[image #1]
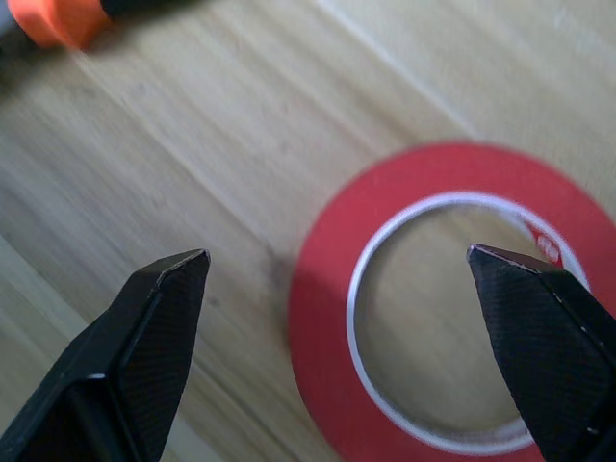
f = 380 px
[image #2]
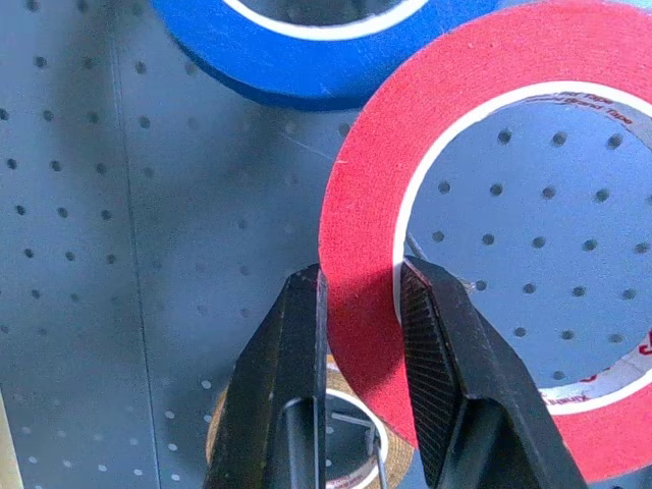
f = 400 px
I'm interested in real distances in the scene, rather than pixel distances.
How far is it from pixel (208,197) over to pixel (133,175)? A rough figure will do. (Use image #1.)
about 3 cm
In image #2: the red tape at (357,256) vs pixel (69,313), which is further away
pixel (69,313)
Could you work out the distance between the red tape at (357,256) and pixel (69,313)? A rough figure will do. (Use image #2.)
about 20 cm
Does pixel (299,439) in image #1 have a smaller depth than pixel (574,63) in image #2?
no
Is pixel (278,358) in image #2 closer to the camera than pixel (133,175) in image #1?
yes
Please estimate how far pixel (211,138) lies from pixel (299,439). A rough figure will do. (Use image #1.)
about 10 cm
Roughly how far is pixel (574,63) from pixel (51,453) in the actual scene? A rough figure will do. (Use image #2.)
about 34 cm
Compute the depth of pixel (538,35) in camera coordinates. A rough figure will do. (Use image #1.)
about 14 cm
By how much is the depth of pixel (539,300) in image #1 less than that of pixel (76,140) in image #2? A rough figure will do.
12 cm
